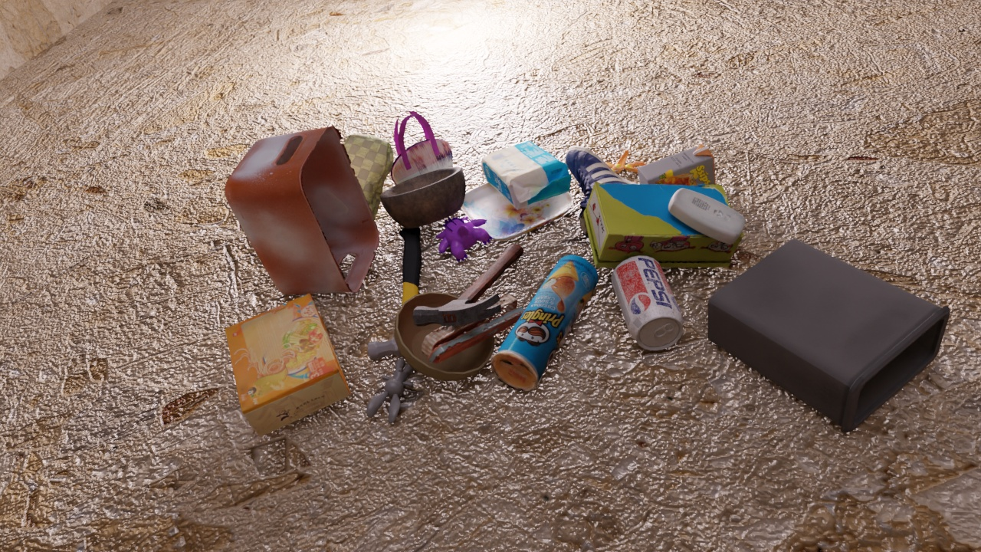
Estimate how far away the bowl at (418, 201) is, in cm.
131.6
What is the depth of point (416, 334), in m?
1.019
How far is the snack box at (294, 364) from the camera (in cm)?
107.3
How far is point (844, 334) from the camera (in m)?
0.879
